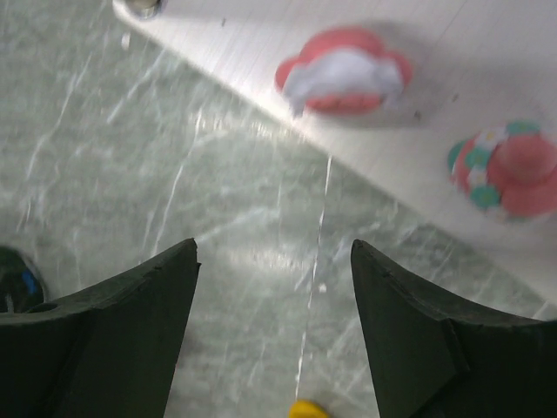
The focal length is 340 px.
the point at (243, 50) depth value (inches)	7.8
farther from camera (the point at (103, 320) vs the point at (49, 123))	point at (49, 123)
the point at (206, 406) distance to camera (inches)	12.4
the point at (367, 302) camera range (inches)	4.6
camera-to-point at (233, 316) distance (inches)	11.6
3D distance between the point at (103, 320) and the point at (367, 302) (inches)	3.2
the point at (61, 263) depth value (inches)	12.8
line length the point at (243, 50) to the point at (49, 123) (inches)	8.6
